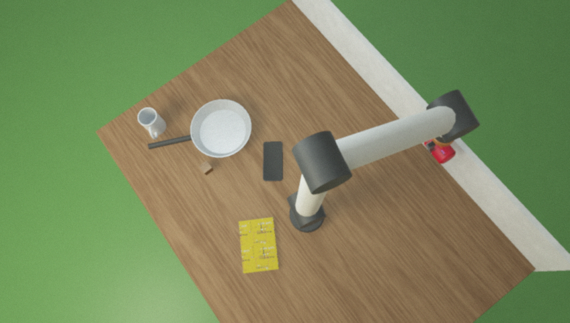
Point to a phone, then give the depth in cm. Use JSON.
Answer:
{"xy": [273, 161], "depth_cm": 162.3}

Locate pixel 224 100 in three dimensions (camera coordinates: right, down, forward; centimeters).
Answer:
(-24.0, -24.2, 166.6)

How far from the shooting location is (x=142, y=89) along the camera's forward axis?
2.640 meters

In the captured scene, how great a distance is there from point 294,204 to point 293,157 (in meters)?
0.304

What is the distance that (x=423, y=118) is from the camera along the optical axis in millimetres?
1047

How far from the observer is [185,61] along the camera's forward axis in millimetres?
2676

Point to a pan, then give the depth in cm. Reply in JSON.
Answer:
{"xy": [216, 129], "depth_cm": 167.7}

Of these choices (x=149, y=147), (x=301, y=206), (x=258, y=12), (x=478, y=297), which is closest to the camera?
(x=301, y=206)

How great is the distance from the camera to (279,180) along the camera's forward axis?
5.254ft

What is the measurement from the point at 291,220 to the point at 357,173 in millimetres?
311

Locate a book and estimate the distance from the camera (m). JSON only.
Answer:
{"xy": [258, 245], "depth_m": 1.536}

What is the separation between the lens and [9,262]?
2392 mm

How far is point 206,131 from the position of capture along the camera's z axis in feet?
5.504

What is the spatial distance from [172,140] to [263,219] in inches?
18.25

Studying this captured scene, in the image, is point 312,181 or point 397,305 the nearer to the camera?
point 312,181

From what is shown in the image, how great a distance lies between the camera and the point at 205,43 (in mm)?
2703

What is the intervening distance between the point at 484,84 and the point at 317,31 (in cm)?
129.2

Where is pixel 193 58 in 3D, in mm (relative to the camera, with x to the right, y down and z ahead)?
(-588, -657, 2677)

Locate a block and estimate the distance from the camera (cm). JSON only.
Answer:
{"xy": [206, 167], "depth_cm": 160.2}

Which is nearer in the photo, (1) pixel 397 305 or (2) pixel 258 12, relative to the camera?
(1) pixel 397 305

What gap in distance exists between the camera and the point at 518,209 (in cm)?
131.8
